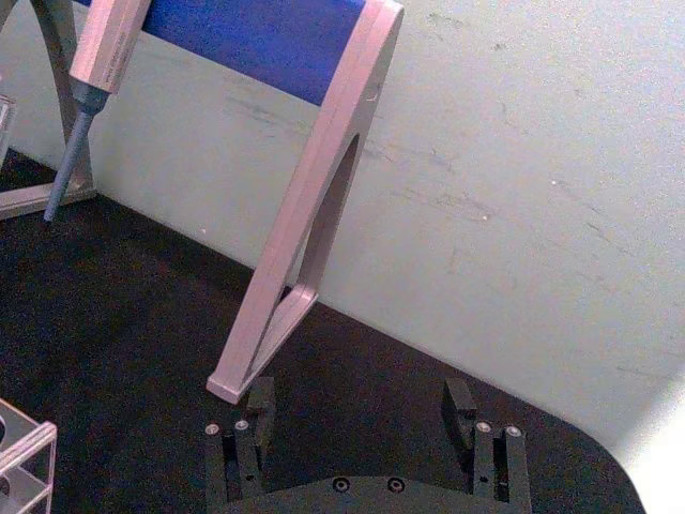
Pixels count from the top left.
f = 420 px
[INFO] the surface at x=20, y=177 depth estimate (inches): 18
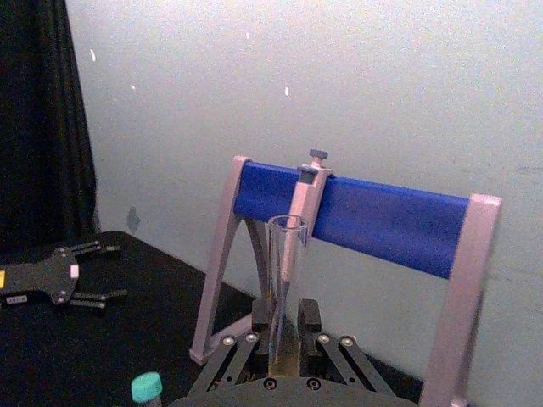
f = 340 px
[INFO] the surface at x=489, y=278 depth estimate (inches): 14
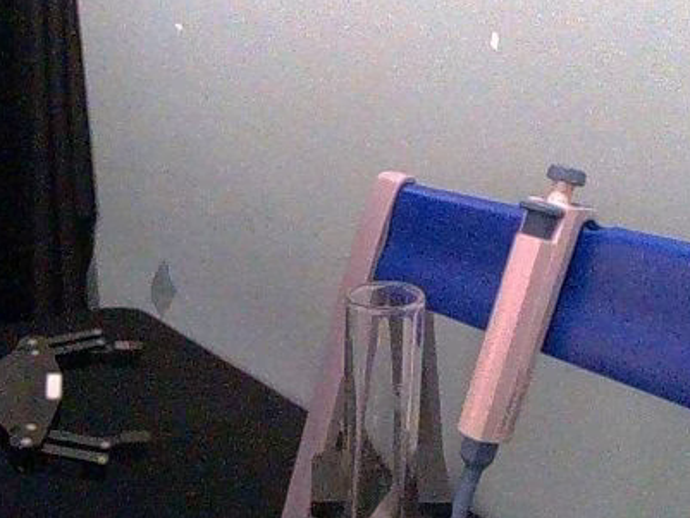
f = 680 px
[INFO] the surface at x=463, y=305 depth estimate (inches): 15
